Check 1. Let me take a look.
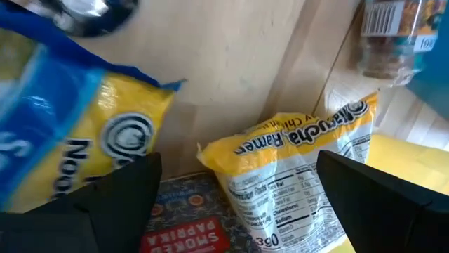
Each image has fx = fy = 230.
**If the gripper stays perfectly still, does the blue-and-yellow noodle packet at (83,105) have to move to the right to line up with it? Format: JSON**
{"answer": true}

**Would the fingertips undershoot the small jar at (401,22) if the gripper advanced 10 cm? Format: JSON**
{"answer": false}

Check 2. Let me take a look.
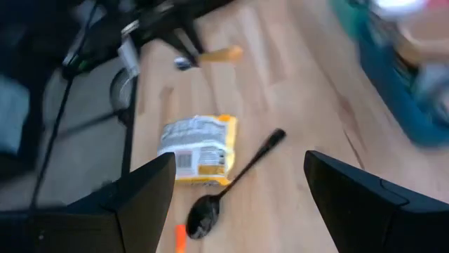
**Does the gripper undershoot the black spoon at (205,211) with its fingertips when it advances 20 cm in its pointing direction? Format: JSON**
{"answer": false}

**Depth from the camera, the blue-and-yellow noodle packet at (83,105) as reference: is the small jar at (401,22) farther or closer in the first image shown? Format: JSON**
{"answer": "farther"}

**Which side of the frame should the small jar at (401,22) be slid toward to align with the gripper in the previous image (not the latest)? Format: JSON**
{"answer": "left"}

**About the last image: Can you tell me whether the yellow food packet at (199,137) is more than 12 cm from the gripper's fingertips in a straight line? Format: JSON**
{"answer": true}

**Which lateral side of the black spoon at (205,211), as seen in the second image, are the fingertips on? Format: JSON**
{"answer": "right"}

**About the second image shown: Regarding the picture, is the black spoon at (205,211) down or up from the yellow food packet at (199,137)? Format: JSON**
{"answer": "down"}

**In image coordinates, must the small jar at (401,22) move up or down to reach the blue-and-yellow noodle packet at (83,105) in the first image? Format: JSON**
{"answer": "down"}

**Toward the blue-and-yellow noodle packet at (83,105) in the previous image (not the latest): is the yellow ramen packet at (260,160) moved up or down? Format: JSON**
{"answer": "up"}

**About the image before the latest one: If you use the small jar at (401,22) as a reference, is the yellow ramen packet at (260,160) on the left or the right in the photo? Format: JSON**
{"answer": "left"}

